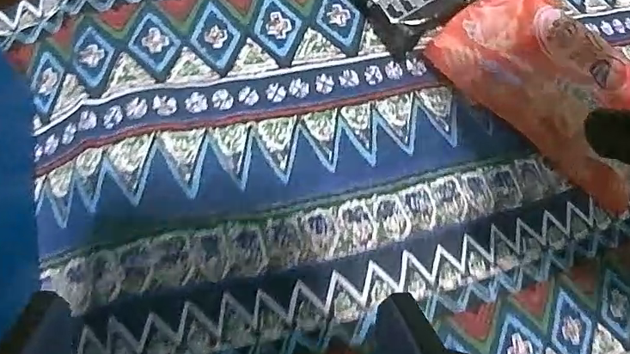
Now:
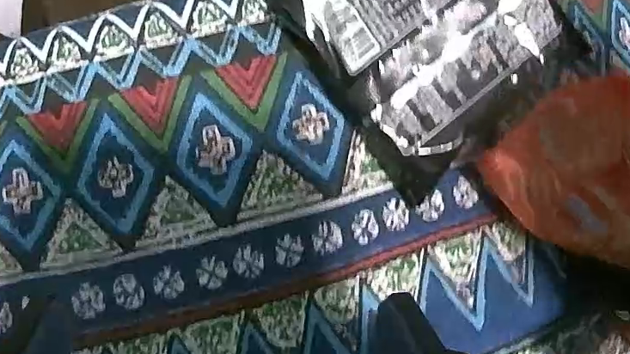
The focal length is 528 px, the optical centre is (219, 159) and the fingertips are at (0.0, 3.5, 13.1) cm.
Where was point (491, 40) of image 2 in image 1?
out of view
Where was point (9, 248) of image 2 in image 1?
[146, 70]
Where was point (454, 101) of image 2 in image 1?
out of view
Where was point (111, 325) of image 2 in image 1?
[211, 117]
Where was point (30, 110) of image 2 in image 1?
out of view
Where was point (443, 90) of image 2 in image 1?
out of view
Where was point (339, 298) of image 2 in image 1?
[357, 114]
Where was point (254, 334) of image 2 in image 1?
[302, 130]
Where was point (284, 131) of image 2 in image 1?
[322, 17]
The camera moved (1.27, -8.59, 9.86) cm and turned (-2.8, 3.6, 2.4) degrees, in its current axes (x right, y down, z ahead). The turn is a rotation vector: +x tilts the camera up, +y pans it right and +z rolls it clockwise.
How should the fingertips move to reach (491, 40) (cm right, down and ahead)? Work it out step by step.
Same point in image 1: out of view, so can't triangulate
Depth ≈ 16.7 cm
Right of the camera ≈ 9.7 cm
Down from the camera ≈ -4.2 cm
Offset = (right, down, depth) − fingertips = (9.7, -4.2, 16.7) − (0.0, 3.5, 13.1) = (9.7, -7.7, 3.6) cm
Would closing now pinch that exact spot? no
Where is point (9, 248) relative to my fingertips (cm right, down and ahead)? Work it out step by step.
Same point in image 1: (146, 70)
Lens distortion: significant, but it mostly cancels in the depth
Without the rotation = (146, 70) rotated by (2.8, -3.6, -2.4) degrees = (107, 46)
Shift in y = 46 − 248 = -202 px
Pixels from centre = 46 − 159 = -113 px
Depth = (focal length × move down − pixels from centre × move ahead) ÷ shift = (528 × (-8.59) − (-113) × 9.86) ÷ (-202) = (-4535.52 − (-1114.18)) ÷ (-202) = -3421.34 ÷ (-202) = 16.9 cm
Right of the camera ≈ -7.3 cm
Down from the camera ≈ 3.1 cm
Offset = (right, down, depth) − fingertips = (-7.3, 3.1, 16.9) − (0.0, 3.5, 13.1) = (-7.3, -0.4, 3.8) cm
Would closing now pinch that exact spot? no
